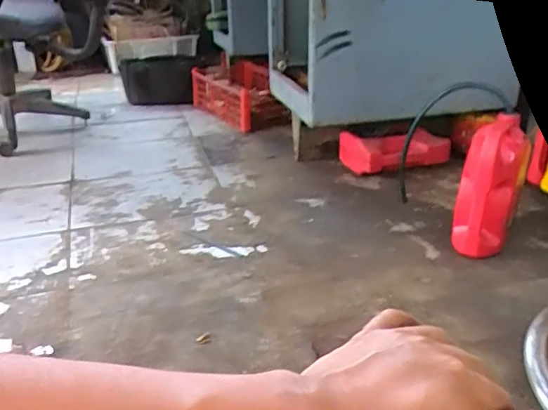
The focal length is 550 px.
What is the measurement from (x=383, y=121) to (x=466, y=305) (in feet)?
1.604

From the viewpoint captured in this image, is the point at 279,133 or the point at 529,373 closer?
the point at 529,373

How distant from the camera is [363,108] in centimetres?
122.8

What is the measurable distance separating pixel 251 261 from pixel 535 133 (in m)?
0.702

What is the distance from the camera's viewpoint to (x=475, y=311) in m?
0.969

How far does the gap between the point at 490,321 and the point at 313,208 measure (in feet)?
1.567

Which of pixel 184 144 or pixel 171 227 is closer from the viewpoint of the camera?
pixel 171 227

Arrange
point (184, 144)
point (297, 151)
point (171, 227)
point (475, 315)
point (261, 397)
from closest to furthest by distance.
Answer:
point (261, 397)
point (475, 315)
point (171, 227)
point (297, 151)
point (184, 144)

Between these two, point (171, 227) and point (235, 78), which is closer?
point (171, 227)

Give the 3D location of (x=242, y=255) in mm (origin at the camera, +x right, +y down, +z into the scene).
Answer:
(-65, 106, 1133)

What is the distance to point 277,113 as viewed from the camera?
5.216 feet

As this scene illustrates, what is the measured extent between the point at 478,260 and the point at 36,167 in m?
1.107

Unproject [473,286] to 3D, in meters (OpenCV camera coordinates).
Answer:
(0.375, 0.154, 1.028)

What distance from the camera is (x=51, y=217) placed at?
4.157 feet

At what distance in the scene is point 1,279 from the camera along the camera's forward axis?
107.4 cm

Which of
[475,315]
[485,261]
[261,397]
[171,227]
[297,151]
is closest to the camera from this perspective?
[261,397]

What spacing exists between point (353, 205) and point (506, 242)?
0.337 meters

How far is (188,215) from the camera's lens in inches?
49.47

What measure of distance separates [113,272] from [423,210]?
697mm

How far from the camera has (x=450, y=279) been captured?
1.048 m

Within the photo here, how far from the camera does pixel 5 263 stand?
3.684ft

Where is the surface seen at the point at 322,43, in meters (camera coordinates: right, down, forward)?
(0.095, -0.317, 1.075)

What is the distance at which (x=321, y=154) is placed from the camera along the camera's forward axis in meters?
1.422
